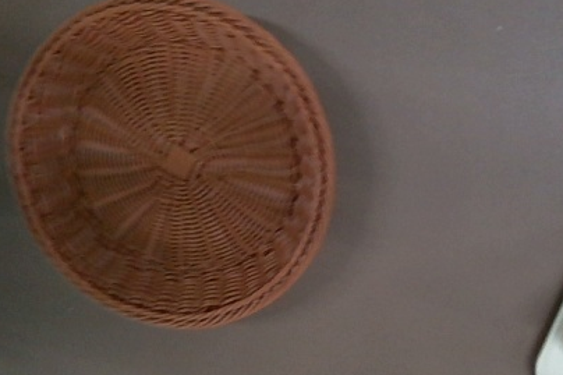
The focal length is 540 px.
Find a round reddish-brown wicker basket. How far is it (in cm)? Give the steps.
Pixel: (170, 134)
Edge pixels: (11, 160), (333, 160)
Span in pixels = 333 - 11 = 322 px
Physical span ≈ 28.9 cm
Depth = focal length × physical span / span in pixels = 540 × 28.9 / 322 = 48.5 cm
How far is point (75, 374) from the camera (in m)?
0.590
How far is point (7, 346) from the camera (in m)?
0.591
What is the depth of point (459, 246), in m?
0.509
